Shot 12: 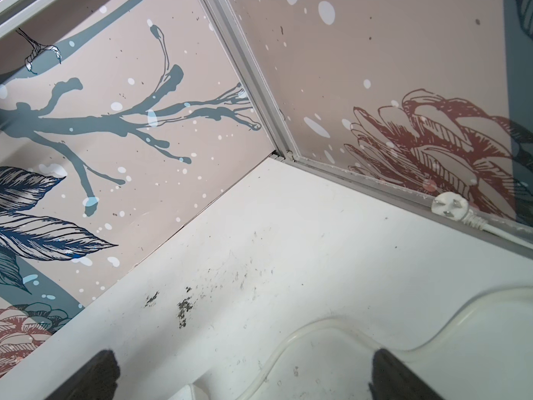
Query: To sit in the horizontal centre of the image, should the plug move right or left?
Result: left
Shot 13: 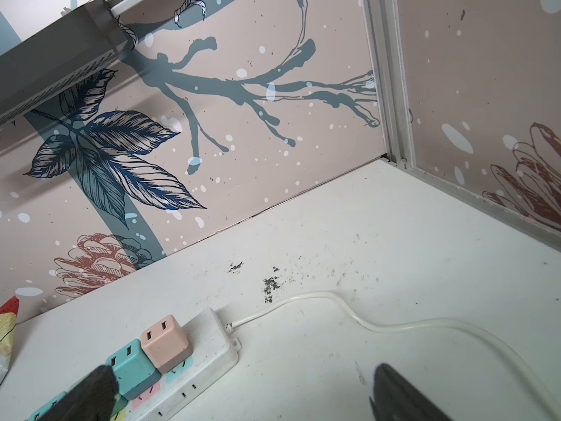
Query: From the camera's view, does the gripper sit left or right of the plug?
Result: right
